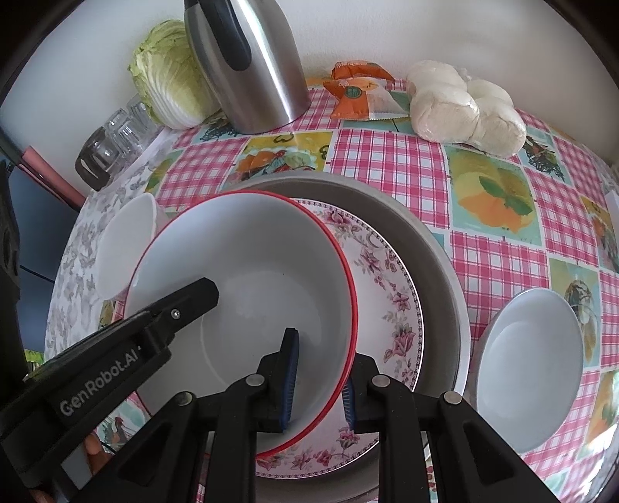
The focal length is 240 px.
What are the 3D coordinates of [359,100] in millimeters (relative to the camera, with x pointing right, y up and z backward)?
(53, 199, -218)

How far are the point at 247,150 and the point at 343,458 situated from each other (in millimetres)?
326

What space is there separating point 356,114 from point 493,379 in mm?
295

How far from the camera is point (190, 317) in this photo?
0.12m

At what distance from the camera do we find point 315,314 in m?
0.13

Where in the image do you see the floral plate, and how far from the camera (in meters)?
(390, 294), 0.137 meters

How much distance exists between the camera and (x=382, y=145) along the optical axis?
22.9 centimetres

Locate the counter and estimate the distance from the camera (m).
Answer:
(390, 162), 0.219 m

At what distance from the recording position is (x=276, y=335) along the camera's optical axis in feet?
0.44

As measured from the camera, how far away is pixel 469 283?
0.17 m

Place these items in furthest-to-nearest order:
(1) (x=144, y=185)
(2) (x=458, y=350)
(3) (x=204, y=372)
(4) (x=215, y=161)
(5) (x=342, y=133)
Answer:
(1) (x=144, y=185) > (4) (x=215, y=161) > (5) (x=342, y=133) > (3) (x=204, y=372) > (2) (x=458, y=350)

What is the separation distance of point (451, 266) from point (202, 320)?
15.5 cm

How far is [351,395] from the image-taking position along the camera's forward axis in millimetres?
74

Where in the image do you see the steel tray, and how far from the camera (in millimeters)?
(443,309), 117 millimeters

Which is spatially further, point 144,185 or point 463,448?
point 144,185

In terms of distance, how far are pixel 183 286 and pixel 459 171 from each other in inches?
10.60

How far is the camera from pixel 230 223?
114 millimetres

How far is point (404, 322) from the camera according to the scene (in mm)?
126

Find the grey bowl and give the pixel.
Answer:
(530, 383)

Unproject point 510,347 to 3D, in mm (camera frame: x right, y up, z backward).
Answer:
(145, -55, -124)

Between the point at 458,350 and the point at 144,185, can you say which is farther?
the point at 144,185
